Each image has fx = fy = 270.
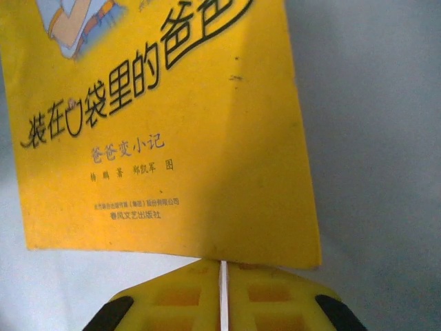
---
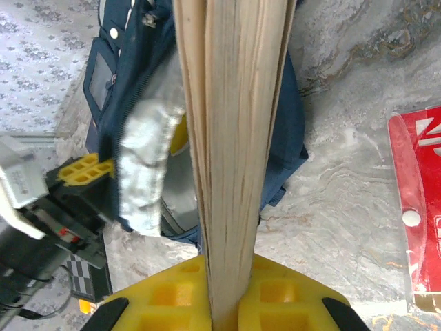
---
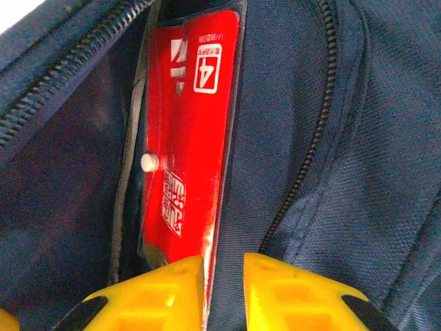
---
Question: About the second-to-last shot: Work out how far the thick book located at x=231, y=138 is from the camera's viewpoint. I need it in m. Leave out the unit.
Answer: 0.054

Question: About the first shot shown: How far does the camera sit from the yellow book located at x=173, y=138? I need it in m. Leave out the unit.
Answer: 0.092

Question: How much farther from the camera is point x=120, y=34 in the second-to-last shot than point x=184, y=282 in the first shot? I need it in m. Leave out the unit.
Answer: 0.318

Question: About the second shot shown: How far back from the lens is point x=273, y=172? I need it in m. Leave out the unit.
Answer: 0.254

